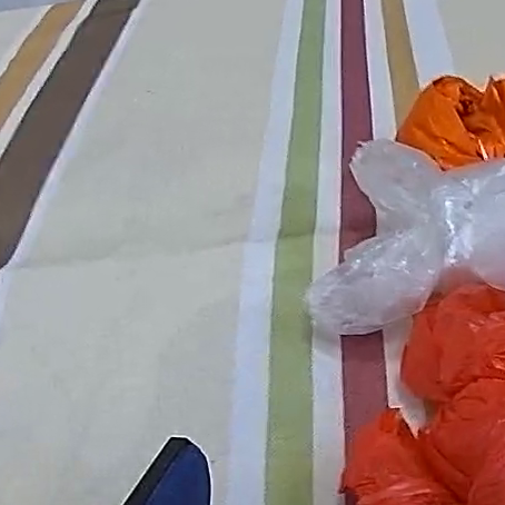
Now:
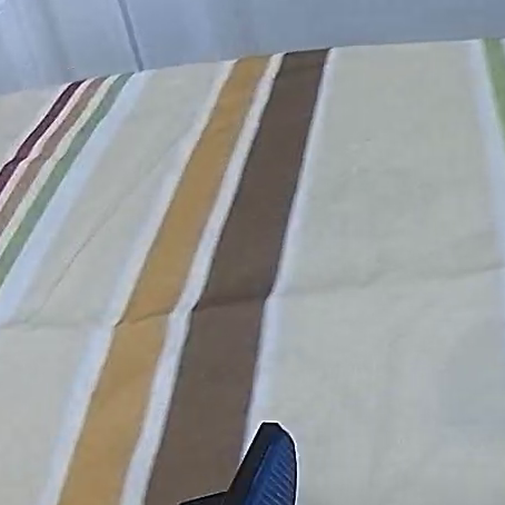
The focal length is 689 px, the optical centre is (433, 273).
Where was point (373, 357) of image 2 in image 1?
[89, 342]
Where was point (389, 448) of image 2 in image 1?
[86, 451]
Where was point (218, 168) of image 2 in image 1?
out of view
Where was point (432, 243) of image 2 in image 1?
[182, 209]
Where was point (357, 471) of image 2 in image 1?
[51, 474]
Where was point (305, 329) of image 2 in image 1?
[31, 307]
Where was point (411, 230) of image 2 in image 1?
[164, 195]
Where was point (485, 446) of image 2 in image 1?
hidden
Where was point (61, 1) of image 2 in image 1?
out of view
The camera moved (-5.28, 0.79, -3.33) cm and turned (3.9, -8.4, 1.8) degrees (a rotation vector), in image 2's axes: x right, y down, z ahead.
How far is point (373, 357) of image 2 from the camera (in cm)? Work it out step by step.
Same point in image 1: (89, 342)
Lens distortion: too large to triangulate
Estimated depth ≈ 22.9 cm
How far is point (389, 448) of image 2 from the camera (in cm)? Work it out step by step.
Same point in image 1: (86, 451)
Lens distortion: too large to triangulate
Estimated depth ≈ 20.3 cm
